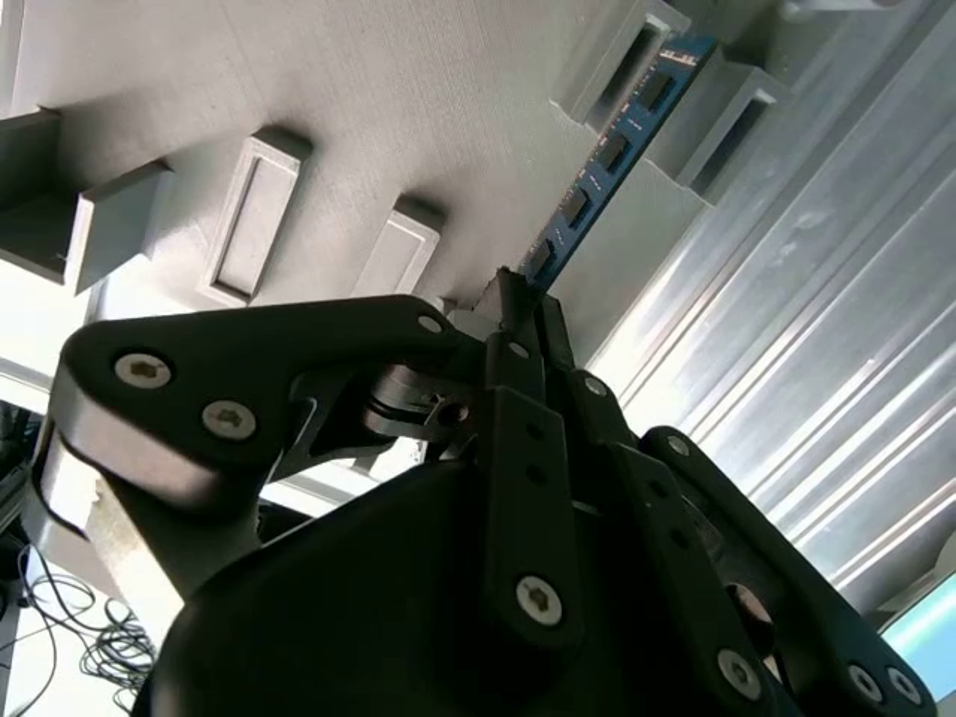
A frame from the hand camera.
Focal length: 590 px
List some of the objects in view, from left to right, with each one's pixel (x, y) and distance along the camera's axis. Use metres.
gray plastic bracket: [67, 239]; 0.183 m
gray rectangular block: [112, 220]; 0.173 m
gray rectangular block: [266, 174]; 0.182 m
gray rectangular block: [410, 236]; 0.191 m
gray rectangular block: [619, 45]; 0.152 m
gray rectangular block: [701, 145]; 0.165 m
ribbed aluminum plate: [801, 329]; 0.224 m

